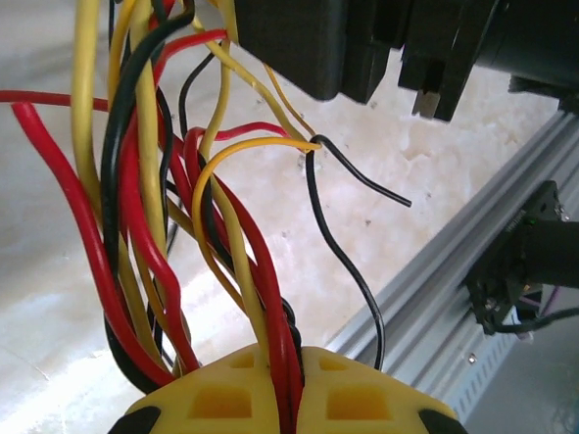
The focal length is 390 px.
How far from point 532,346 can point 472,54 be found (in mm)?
442

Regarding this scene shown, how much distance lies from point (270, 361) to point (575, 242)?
36.2cm

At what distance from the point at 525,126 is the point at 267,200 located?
13.05 inches

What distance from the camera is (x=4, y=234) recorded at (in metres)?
0.133

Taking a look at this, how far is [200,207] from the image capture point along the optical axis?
8.4 cm

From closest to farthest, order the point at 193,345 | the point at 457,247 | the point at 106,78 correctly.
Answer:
the point at 106,78 → the point at 193,345 → the point at 457,247

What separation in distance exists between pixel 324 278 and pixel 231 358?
14.9 centimetres

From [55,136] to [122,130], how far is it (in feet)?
0.304

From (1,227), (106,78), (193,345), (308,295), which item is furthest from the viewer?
(308,295)

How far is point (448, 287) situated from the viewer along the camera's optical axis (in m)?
0.317

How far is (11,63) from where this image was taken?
13.3 centimetres

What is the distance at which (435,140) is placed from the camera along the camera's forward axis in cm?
29.5

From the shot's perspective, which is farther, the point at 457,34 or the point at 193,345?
the point at 193,345

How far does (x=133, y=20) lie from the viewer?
0.084m

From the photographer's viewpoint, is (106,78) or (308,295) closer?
(106,78)

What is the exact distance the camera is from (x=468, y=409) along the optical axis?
34.0 centimetres

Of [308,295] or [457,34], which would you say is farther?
[308,295]

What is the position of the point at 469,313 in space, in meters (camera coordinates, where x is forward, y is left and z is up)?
(0.338, -0.159, -0.085)

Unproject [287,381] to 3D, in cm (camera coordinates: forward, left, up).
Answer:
(7.1, 0.0, -3.1)

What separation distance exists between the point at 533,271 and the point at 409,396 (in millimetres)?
357

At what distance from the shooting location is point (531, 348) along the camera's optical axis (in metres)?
0.425

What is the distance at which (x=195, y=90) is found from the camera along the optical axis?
17.5 centimetres

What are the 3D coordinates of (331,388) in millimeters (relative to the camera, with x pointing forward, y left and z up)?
(71, -8, -32)
